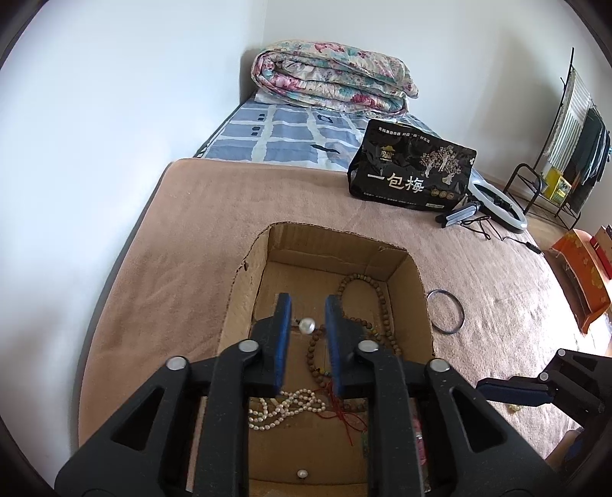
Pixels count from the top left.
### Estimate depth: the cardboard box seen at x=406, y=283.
It's 24.2 cm away.

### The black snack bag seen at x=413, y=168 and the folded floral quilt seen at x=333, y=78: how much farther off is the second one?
It's 44.5 cm deeper.

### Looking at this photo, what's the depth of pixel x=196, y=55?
Roughly 36.1 cm.

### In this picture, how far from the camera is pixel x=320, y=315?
Roughly 24.2 cm.

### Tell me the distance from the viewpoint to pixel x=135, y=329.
19.0 cm or so.

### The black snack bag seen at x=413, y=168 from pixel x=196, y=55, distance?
Roughly 52.2 cm.

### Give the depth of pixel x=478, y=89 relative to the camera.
I'd estimate 111.4 cm.

